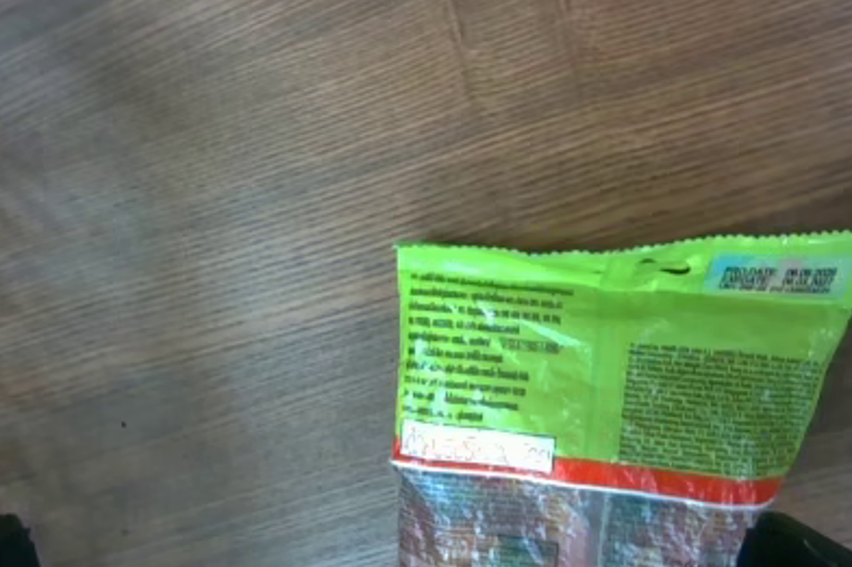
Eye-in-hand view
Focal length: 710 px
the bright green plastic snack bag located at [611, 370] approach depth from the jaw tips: 12 centimetres.
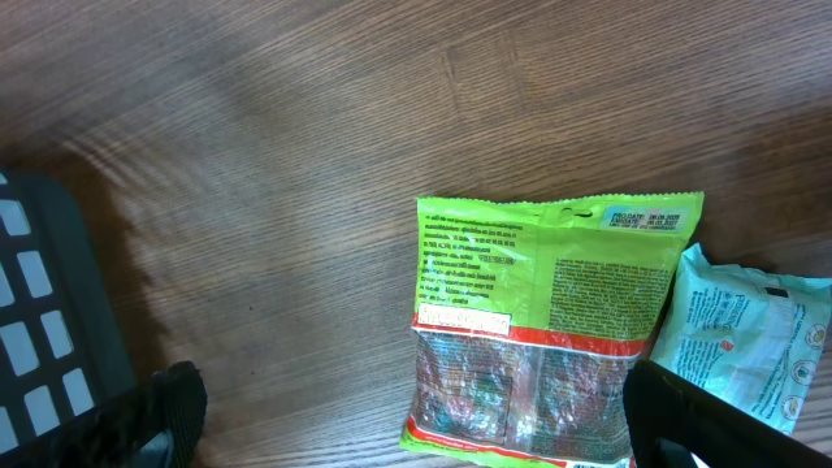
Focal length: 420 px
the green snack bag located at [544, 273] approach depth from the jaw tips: 12 centimetres.
